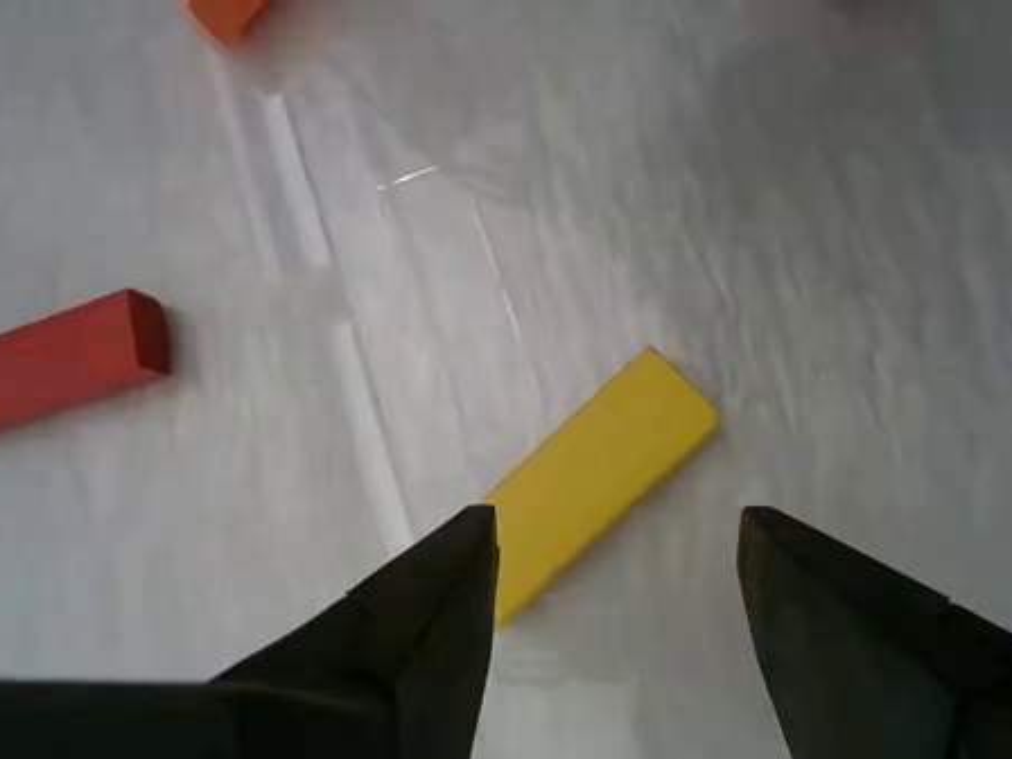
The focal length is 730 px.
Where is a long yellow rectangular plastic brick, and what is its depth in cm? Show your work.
Location: (595, 480)
Edges: (541, 445), (613, 522)
Apparent size = √((613 - 541)² + (522 - 445)²) = 105 px
True size ≈ 2.5 cm
Distance from the camera = focal length · true size / apparent size = 730 · 2.5 / 105 = 17.4 cm
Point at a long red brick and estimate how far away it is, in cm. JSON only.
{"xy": [41, 362], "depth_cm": 21.1}
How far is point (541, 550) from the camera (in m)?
0.175
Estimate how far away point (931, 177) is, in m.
0.185
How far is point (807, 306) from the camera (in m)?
0.187
